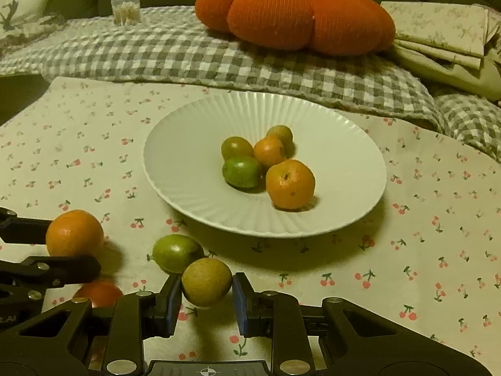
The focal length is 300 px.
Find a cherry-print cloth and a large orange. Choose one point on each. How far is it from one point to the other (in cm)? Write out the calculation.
Cherry-print cloth: pixel (436, 260), depth ≈ 19.3 cm
Large orange: pixel (291, 183), depth ≈ 20.1 cm
Difference across the image ≈ 14.8 cm
Depth difference = 20.1 - 19.3 = 0.8 cm
Total distance = √(difference across the image² + depth difference²) = √(14.8² + 0.8²) = 14.8 cm
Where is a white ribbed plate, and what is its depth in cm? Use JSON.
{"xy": [183, 162], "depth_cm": 25.8}
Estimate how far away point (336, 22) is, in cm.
32.6
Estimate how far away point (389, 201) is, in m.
0.24
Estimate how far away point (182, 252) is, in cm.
19.0
